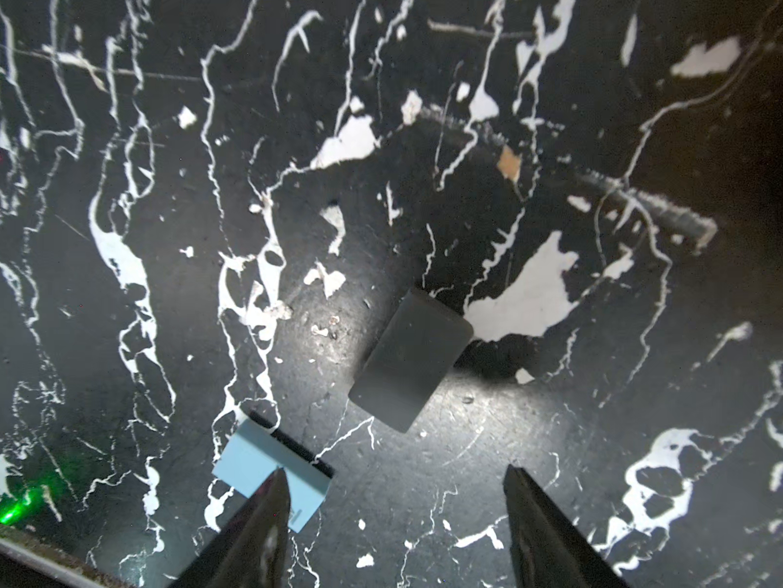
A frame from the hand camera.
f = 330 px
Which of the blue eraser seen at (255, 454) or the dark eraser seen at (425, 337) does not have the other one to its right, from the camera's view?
the dark eraser
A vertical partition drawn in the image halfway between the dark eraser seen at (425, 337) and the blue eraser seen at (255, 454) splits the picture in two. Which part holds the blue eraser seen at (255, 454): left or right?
left
